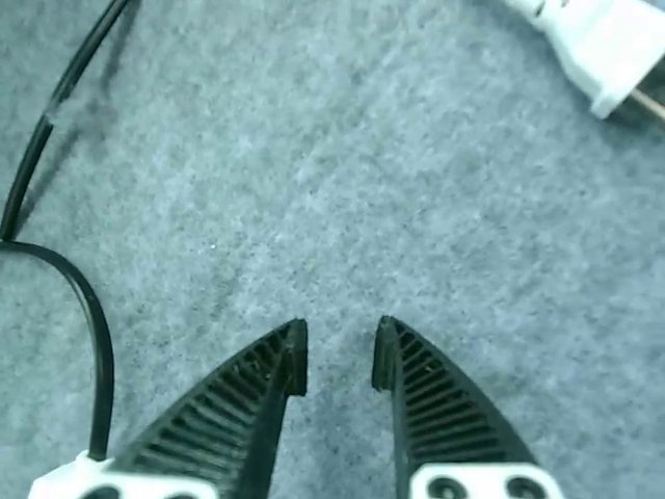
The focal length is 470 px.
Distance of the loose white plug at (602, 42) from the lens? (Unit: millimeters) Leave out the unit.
108
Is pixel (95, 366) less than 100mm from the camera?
no
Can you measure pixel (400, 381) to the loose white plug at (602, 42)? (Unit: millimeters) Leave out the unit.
90
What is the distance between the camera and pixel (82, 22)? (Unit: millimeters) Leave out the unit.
167
